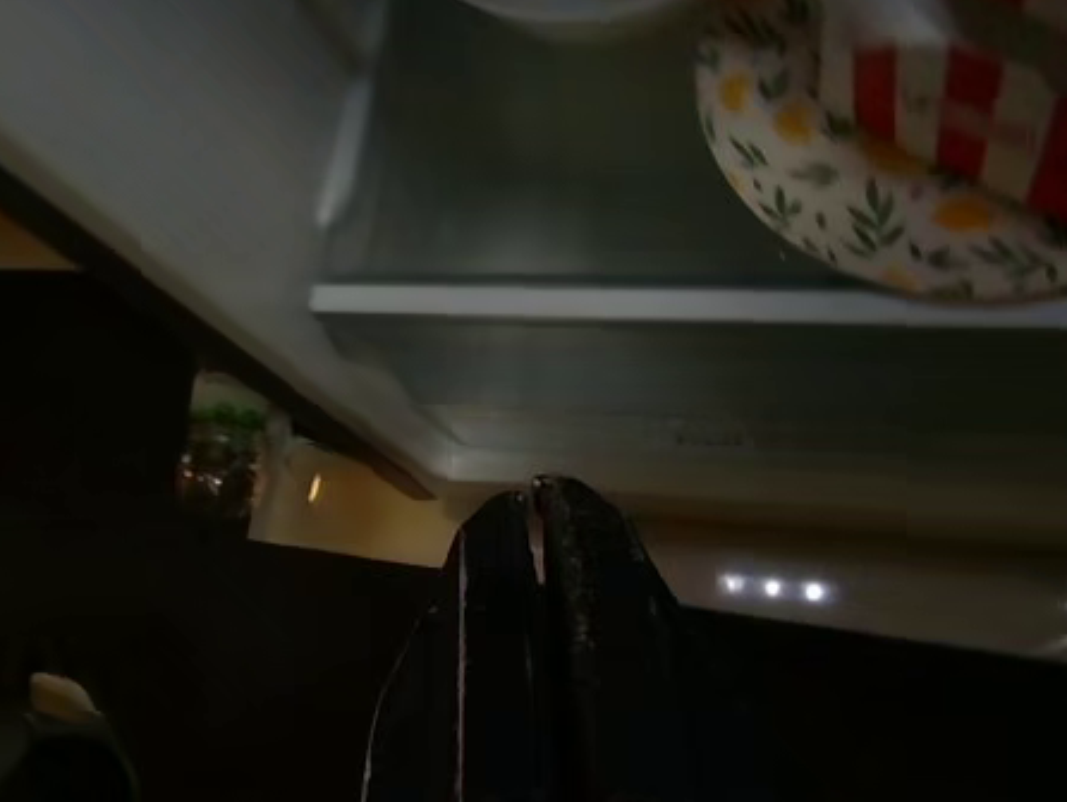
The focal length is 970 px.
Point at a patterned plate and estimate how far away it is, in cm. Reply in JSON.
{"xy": [860, 204], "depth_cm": 33.5}
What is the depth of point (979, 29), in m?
0.280
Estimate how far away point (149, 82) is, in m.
0.327
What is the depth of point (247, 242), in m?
0.386
